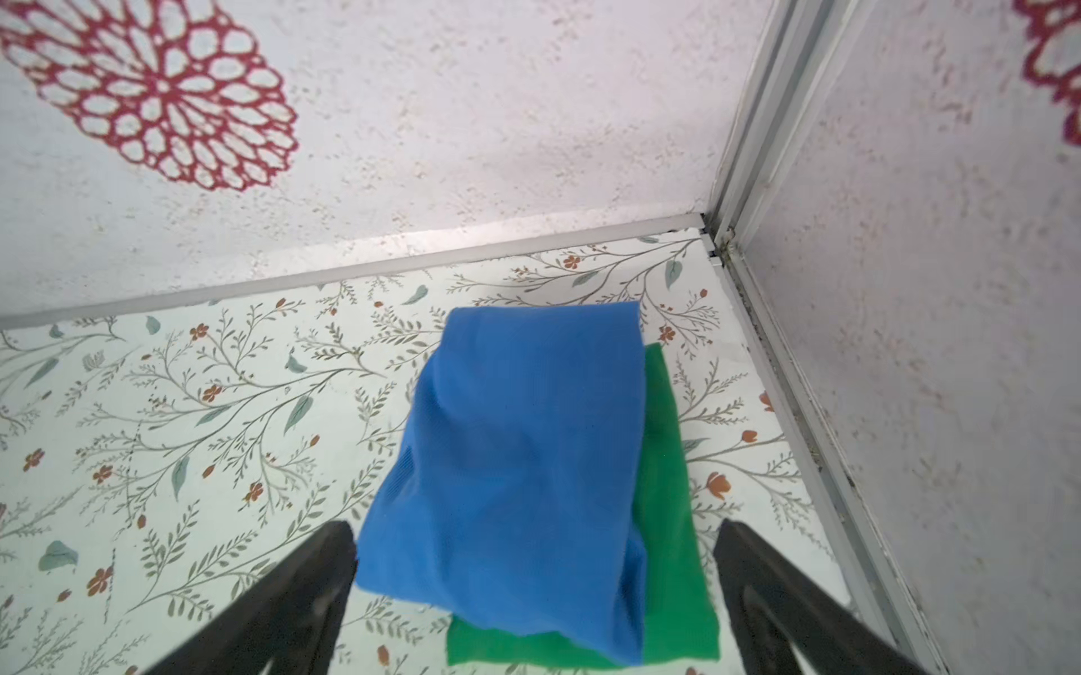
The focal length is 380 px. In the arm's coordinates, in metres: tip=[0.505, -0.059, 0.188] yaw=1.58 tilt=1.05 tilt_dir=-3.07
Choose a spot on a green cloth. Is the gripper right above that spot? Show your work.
Green cloth: pixel (681, 620)
Where the gripper would land: (555, 567)
Gap right in the image ~ 0.062 m
Gap up in the image ~ -0.021 m
Image right, in the arm's axes = (cos(yaw), sin(yaw)) = (cos(1.58), sin(1.58)) = (-0.009, 1.000)
Image up, in the arm's axes = (-sin(yaw), cos(yaw)) = (-1.000, -0.009)
Move = gap right * image right + gap up * image up = 0.062 * (-0.009, 1.000) + (-0.021) * (-1.000, -0.009) = (0.020, 0.062) m
Goal = tip + move = (0.505, -0.059) + (0.020, 0.062) = (0.525, 0.003) m
Distance to move = sqrt(0.020**2 + 0.062**2) = 0.065 m
Lined up (within 0.02 m)? 0.065 >= 0.02, so no
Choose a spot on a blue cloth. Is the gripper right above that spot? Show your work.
Blue cloth: pixel (501, 535)
Where the gripper would land: (555, 567)
Gap right in the image ~ -0.026 m
Gap up in the image ~ 0.013 m
Image right, in the arm's axes = (cos(yaw), sin(yaw)) = (cos(1.58), sin(1.58)) = (-0.009, 1.000)
Image up, in the arm's axes = (-sin(yaw), cos(yaw)) = (-1.000, -0.009)
Move = gap right * image right + gap up * image up = -0.026 * (-0.009, 1.000) + 0.013 * (-1.000, -0.009) = (-0.013, -0.026) m
Goal = tip + move = (0.505, -0.059) + (-0.013, -0.026) = (0.492, -0.085) m
Distance to move = sqrt((-0.013)**2 + (-0.026)**2) = 0.029 m
Lined up (within 0.02 m)? 0.029 >= 0.02, so no
